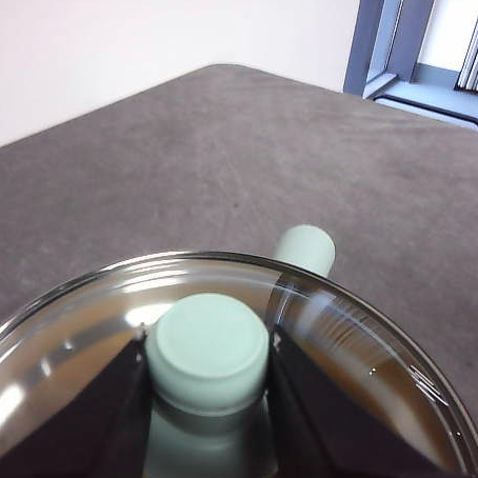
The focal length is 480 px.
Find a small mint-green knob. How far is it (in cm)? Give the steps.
Pixel: (206, 345)
Opposite edges: (206, 294), (206, 415)
Span in pixels = 415 − 294 = 121 px
Real span ≈ 2.8 cm
Depth = focal length × real span / span in pixels = 480 × 2.8 / 121 = 11.1 cm
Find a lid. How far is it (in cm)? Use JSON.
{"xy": [38, 360], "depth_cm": 16.6}
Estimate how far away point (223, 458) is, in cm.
11.4
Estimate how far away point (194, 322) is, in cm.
11.1
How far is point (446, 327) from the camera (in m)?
0.377
